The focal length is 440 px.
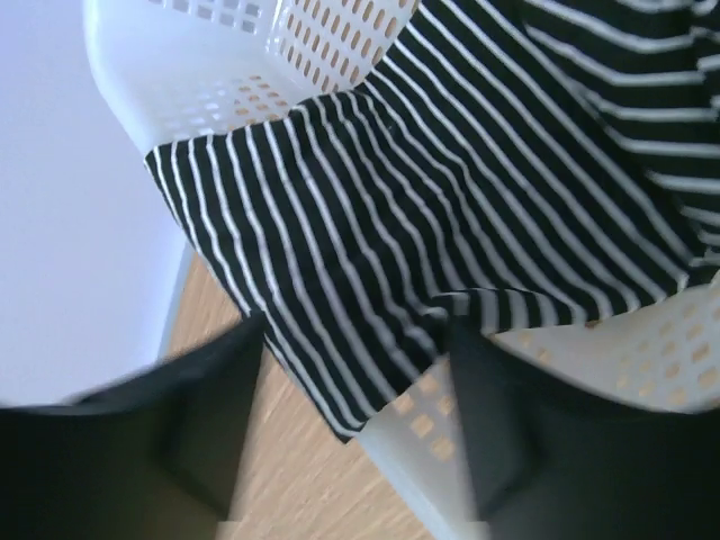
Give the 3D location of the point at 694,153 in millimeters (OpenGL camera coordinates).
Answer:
(99, 35, -130)

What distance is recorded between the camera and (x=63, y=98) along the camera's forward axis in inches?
11.88

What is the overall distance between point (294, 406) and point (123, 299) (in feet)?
0.792

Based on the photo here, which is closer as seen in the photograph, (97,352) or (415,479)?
(415,479)

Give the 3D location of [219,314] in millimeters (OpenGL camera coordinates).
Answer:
(-140, -44, -434)

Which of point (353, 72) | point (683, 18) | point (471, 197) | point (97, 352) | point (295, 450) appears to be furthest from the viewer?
point (97, 352)

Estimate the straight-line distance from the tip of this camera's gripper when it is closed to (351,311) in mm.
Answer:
4

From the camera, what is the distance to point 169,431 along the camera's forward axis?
6.7cm

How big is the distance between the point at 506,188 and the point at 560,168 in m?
0.020

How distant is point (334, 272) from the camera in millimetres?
156

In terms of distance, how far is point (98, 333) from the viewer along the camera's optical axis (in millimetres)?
493

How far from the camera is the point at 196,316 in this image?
472mm

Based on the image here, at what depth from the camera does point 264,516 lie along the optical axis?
0.456 metres

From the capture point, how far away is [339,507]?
36.3cm

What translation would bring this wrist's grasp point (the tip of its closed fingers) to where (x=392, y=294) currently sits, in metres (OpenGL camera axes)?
(0.013, 0.009, -0.005)

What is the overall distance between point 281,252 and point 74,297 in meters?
0.374

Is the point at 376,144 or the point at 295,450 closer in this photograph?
the point at 376,144

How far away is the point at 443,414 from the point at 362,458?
0.646 feet

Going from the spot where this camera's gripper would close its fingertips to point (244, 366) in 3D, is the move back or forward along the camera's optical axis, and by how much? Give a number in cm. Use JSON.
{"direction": "back", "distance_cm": 4.1}

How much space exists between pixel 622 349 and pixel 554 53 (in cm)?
11.7

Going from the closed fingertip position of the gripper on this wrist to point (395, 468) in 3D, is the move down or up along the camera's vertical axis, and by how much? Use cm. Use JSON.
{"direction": "down", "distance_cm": 4.8}

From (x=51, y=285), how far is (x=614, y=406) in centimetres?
47.3

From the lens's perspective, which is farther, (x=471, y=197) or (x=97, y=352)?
(x=97, y=352)

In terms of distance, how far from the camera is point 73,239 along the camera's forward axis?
386 mm

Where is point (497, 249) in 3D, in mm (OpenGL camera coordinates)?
(51, 8, -166)

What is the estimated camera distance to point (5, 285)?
37.7 centimetres

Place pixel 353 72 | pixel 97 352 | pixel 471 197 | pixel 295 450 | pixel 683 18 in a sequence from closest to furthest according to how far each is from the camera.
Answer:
pixel 683 18 → pixel 471 197 → pixel 353 72 → pixel 295 450 → pixel 97 352
